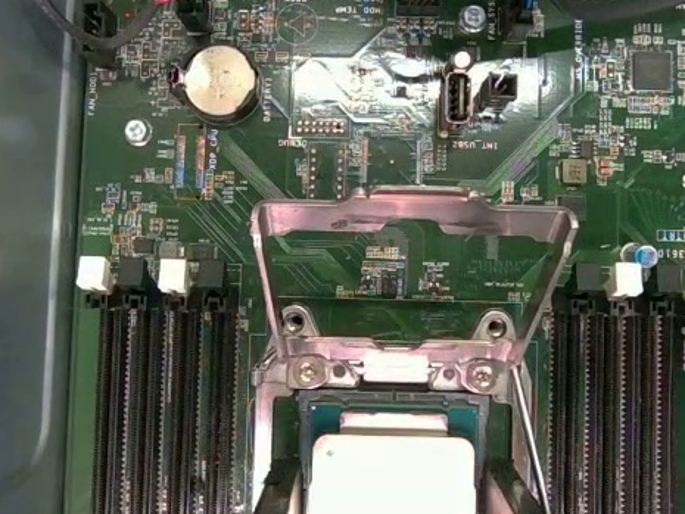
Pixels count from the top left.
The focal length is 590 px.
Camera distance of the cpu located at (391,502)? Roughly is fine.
151 mm
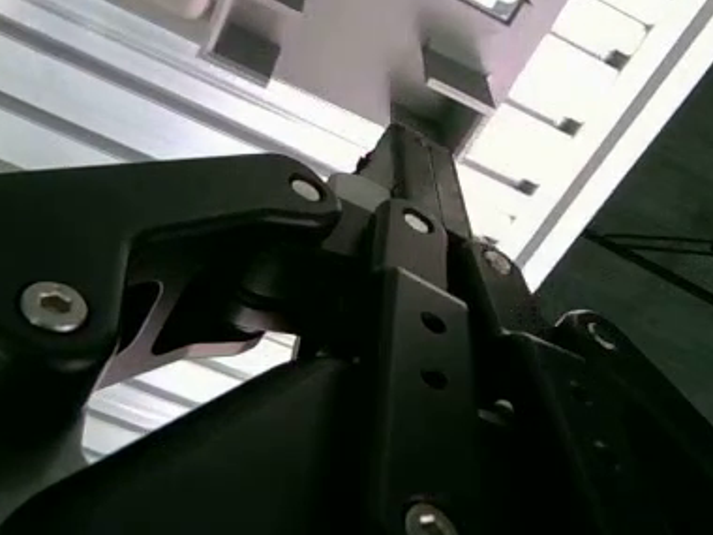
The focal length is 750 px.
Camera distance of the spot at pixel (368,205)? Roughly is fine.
131 mm
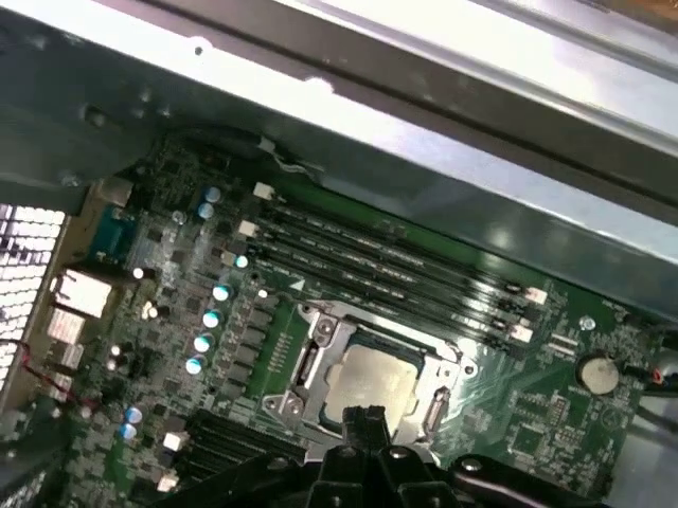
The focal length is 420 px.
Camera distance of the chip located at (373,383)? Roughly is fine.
222 mm
